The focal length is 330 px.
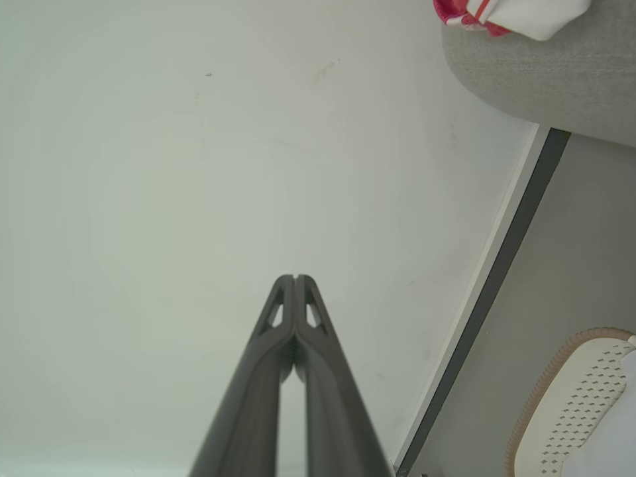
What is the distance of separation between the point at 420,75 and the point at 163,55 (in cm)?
37.6

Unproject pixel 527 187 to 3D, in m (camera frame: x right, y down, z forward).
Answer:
(0.374, -0.090, 0.598)

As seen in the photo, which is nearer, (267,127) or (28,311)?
(267,127)

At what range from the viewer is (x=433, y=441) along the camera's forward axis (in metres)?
0.857

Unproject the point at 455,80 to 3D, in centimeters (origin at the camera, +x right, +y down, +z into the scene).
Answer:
(21.0, -24.2, 52.0)

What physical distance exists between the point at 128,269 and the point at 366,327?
0.497 meters

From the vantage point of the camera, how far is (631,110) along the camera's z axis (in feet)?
0.649

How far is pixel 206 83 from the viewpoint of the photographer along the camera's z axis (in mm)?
479

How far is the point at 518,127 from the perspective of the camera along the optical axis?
22.21 inches

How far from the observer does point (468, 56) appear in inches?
12.53

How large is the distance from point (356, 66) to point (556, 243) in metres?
0.459

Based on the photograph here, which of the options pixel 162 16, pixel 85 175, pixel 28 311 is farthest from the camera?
pixel 28 311

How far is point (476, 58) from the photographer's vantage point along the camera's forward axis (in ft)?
1.007

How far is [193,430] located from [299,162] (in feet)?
2.401

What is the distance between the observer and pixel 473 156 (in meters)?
0.574

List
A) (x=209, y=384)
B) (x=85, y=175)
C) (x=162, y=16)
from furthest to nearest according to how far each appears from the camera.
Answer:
(x=209, y=384) → (x=85, y=175) → (x=162, y=16)

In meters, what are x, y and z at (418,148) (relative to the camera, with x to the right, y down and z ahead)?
(0.165, -0.148, 0.557)

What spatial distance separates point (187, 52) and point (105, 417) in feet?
2.750

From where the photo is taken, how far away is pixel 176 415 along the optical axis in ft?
2.471

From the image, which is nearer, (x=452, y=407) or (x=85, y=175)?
(x=85, y=175)

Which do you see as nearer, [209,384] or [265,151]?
[265,151]

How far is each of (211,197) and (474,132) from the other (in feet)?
1.490

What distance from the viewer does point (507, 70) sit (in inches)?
10.84
